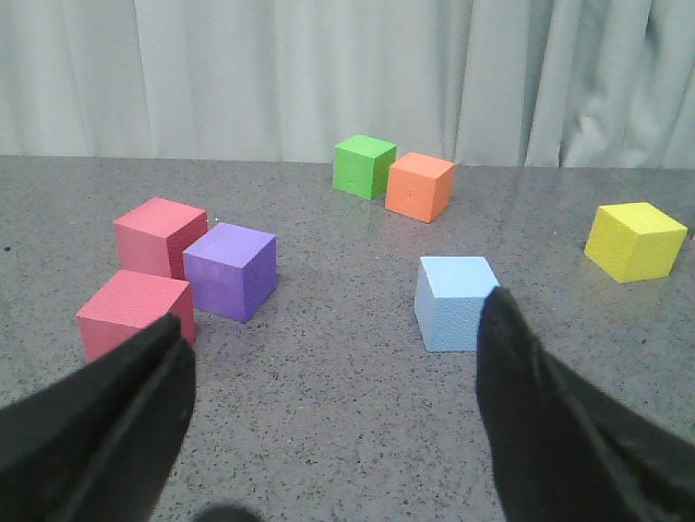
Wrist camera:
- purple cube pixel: (229, 271)
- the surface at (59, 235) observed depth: 593 mm
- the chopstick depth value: No chopstick visible
